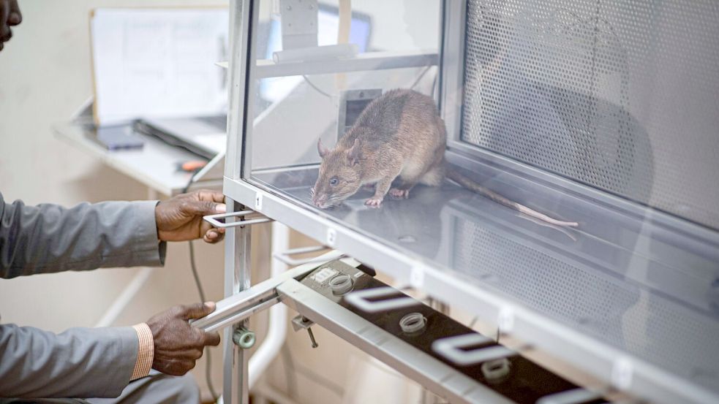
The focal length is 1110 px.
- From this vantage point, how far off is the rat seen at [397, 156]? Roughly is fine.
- about 177 cm
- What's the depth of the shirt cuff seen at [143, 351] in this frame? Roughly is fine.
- about 180 cm
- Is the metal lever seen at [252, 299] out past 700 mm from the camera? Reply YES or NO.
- YES
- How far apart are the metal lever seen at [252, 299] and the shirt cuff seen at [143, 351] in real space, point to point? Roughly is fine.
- about 19 cm
